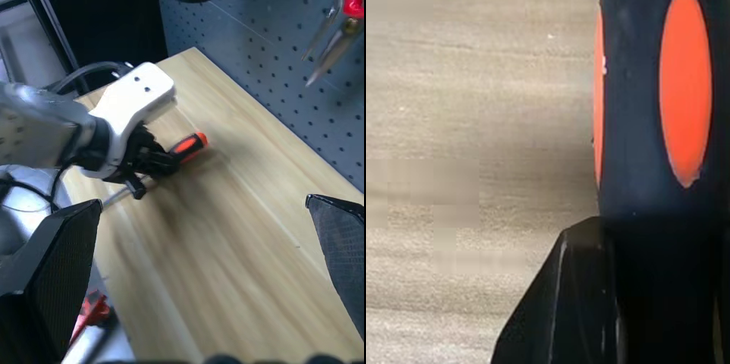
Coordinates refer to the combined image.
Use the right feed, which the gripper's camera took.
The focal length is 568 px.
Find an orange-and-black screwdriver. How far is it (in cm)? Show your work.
Pixel: (663, 111)
Edge pixels: (600, 215), (726, 215)
Apparent span = 726 - 600 = 126 px
Real span ~ 2.0 cm
Depth = focal length * real span / apparent span = 568 * 2.0 / 126 = 9.0 cm
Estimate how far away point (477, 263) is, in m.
0.12
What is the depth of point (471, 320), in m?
0.11
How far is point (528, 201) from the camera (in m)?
0.12
